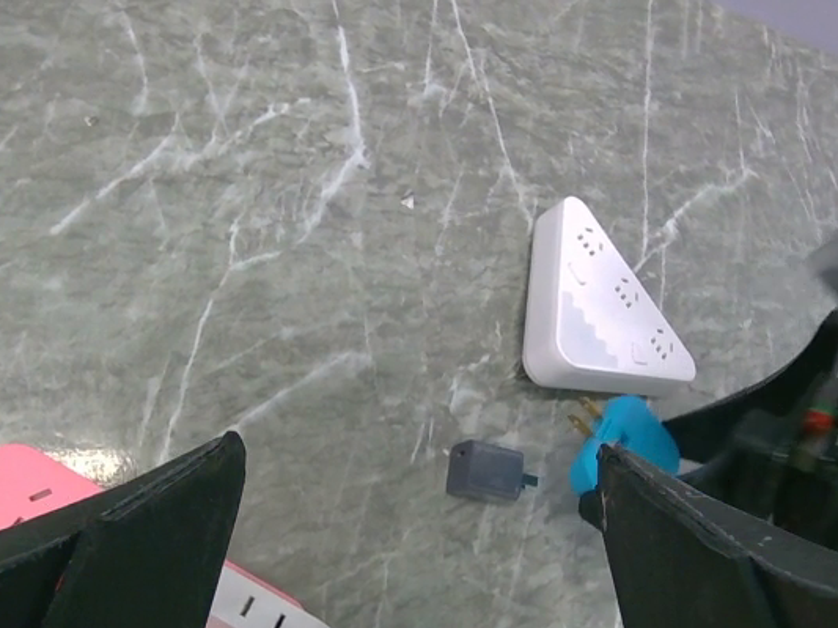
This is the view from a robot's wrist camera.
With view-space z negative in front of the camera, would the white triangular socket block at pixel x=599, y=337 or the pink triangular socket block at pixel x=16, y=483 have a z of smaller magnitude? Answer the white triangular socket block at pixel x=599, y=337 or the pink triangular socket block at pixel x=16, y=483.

the pink triangular socket block

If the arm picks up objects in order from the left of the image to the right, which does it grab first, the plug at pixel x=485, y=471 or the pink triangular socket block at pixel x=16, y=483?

the pink triangular socket block

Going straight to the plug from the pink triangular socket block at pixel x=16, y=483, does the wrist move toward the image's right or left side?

right

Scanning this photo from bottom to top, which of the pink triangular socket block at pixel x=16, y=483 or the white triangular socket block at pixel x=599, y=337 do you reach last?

the white triangular socket block

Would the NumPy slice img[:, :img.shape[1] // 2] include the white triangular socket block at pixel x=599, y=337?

no

